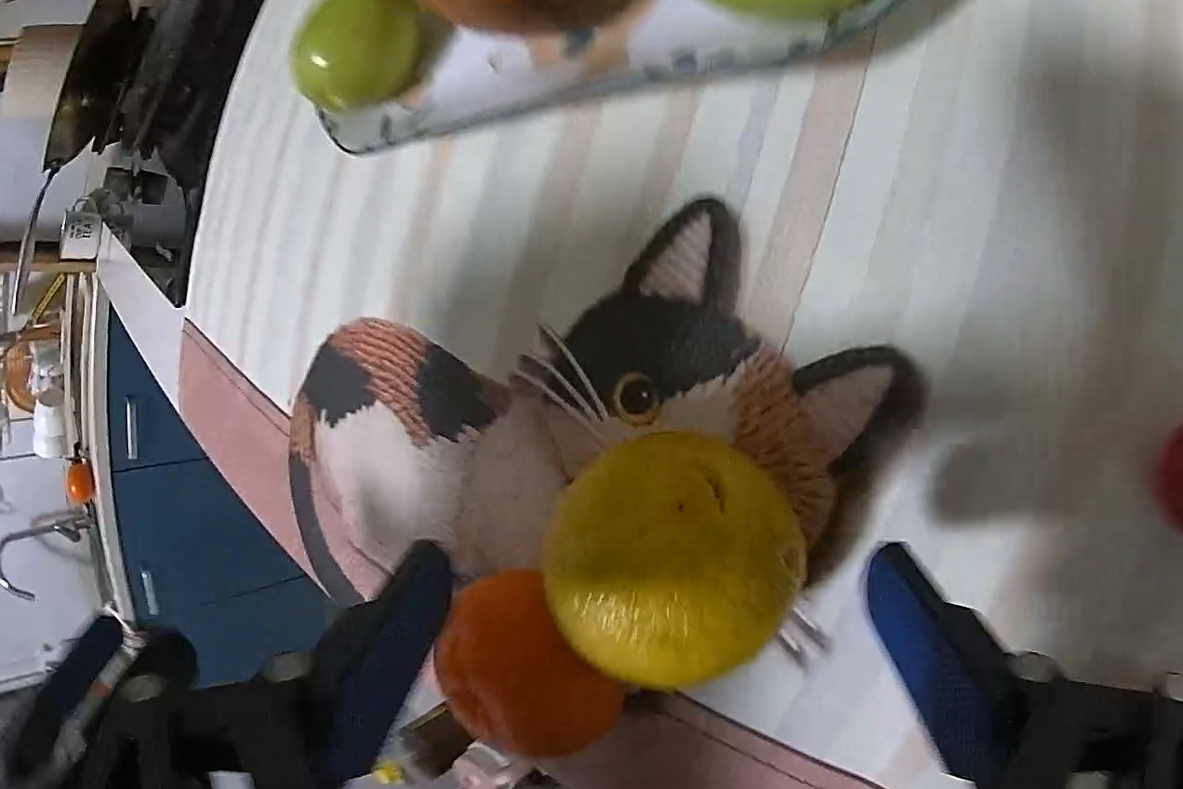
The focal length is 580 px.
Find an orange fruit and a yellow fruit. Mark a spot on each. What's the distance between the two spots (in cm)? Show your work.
Orange fruit: pixel (519, 688), depth ≈ 14.4 cm
Yellow fruit: pixel (673, 550), depth ≈ 11.0 cm
Difference across the image ≈ 6.7 cm
Depth difference = 14.4 - 11.0 = 3.4 cm
Distance = sqrt(difference across the image^2 + depth difference^2) = sqrt(6.7^2 + 3.4^2) = 7.5 cm
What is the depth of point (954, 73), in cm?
12.6
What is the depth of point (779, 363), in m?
0.15
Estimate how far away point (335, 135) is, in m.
0.20
